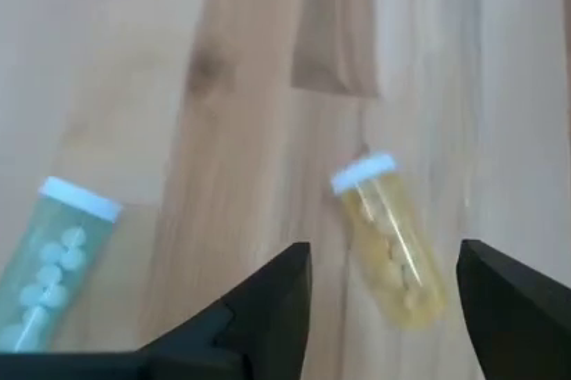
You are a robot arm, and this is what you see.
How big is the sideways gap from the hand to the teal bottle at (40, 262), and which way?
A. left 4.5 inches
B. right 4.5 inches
A.
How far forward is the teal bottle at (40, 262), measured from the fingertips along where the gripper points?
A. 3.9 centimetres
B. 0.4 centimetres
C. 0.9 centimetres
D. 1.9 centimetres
A.
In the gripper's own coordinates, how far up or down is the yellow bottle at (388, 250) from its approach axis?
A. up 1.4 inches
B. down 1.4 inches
B.
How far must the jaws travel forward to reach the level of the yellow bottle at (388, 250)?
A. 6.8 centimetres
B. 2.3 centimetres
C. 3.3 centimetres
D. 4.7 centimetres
A.
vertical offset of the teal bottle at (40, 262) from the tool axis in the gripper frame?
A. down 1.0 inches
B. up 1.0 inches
A.
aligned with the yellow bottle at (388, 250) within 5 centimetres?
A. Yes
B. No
A.
